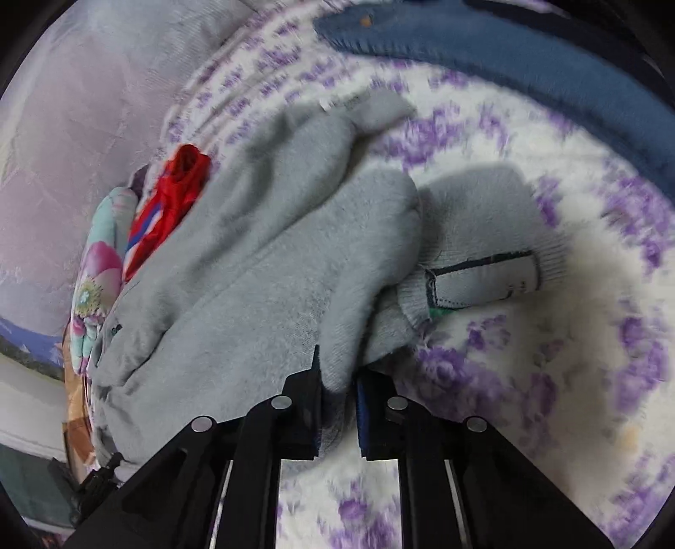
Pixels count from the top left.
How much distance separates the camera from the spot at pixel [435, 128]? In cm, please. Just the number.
16.0
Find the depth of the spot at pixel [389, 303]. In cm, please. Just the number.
11.4
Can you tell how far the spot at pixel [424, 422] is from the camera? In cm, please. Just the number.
6.9
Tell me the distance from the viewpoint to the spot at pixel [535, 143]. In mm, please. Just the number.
116
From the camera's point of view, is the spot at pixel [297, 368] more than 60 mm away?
Yes
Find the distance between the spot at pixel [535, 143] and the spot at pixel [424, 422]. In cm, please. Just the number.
17.8
